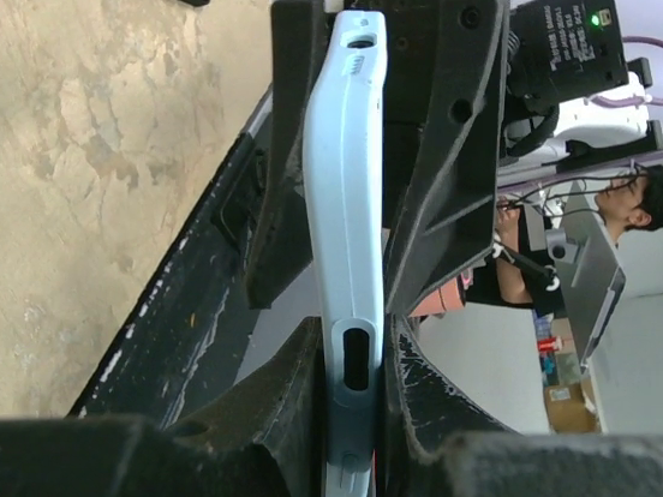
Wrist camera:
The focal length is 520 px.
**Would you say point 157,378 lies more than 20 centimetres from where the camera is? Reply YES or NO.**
YES

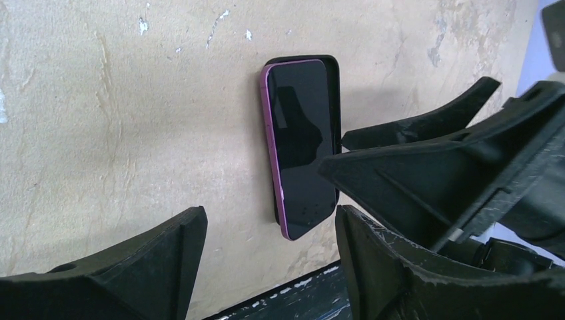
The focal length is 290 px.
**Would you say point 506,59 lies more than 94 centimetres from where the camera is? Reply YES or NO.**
NO

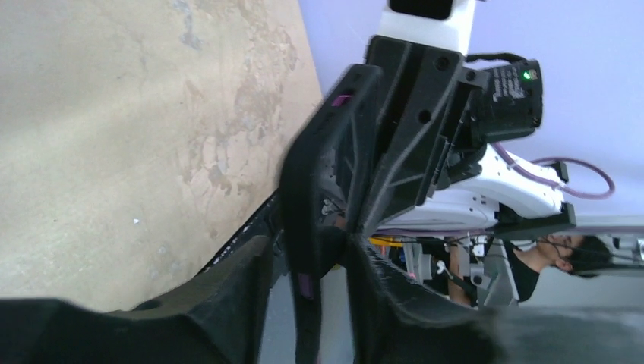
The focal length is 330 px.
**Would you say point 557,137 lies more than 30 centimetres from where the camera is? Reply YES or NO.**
YES

